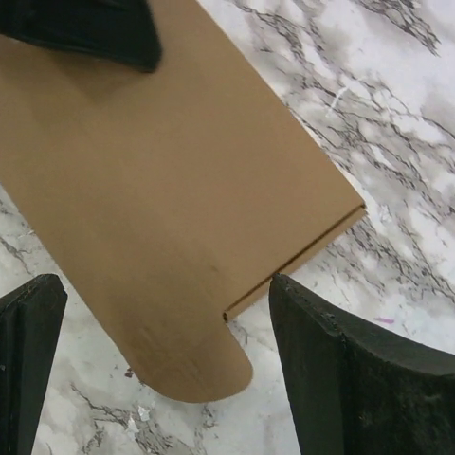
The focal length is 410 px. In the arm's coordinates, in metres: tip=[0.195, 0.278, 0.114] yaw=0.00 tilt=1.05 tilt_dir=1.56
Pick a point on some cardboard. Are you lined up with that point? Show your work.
Cardboard: at (180, 193)
Going straight down, the gripper lands at: (166, 287)
Error right in the picture ≈ 0.006 m
Error up in the picture ≈ 0.045 m
Picture right, in the arm's axes = (cos(yaw), sin(yaw)) = (cos(0.00), sin(0.00)) = (1.000, 0.000)
Picture up, in the arm's axes = (-sin(yaw), cos(yaw)) = (0.000, 1.000)
Move = error right × picture right + error up × picture up = 0.006 × (1.000, 0.000) + 0.045 × (0.000, 1.000) = (0.006, 0.045) m
Goal = tip + move = (0.195, 0.278) + (0.006, 0.045) = (0.201, 0.323) m
Length of the move = √(0.006² + 0.045²) = 0.045 m
Lined up (within 0.02 m)? 0.045 ≥ 0.02, so no
